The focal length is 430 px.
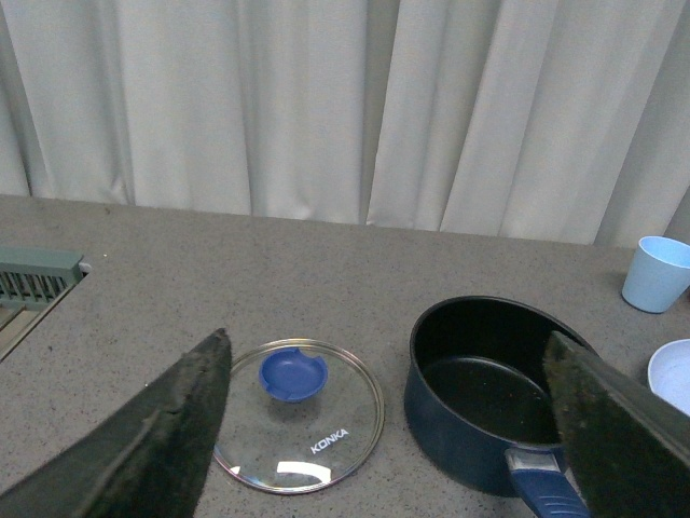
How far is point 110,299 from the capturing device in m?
0.533

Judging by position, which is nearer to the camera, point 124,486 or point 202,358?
point 124,486

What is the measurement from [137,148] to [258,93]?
0.717 feet

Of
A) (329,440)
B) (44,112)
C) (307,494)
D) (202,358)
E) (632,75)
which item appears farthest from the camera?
(44,112)

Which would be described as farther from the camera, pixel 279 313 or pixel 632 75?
pixel 632 75

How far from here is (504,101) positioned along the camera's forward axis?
0.589 meters

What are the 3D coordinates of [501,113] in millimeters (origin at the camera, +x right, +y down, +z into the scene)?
(220, -213, 599)

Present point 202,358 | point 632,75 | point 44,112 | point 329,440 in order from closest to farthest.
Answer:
point 202,358 < point 329,440 < point 632,75 < point 44,112

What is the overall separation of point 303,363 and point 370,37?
1.467 feet

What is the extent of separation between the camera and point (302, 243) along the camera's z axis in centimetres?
66.9

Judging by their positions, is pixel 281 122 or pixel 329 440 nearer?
pixel 329 440

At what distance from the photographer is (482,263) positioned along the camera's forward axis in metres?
0.656

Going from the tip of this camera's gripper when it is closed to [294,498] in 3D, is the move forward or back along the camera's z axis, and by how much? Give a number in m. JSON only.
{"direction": "forward", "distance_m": 0.240}

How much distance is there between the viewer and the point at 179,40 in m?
0.586

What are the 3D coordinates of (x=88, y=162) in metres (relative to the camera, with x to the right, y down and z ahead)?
(-0.418, -0.170, 0.698)

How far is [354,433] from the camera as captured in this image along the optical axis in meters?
0.393

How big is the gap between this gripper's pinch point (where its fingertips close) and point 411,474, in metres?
0.311

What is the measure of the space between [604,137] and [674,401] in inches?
14.64

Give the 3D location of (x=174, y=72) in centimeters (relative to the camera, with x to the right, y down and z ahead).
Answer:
(-24.4, -27.7, 61.2)

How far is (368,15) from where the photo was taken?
22.30 inches

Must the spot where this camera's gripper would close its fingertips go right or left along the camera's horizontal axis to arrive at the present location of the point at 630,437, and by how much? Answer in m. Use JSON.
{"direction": "right", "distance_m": 0.039}

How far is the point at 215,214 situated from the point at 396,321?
0.374 meters

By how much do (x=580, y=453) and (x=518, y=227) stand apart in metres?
0.690

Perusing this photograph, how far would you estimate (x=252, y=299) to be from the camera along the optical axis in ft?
1.800

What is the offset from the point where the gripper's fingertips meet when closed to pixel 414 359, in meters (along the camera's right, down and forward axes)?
(0.048, 0.060, 0.259)

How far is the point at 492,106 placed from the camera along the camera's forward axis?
1.938 ft

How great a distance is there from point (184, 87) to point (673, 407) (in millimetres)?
681
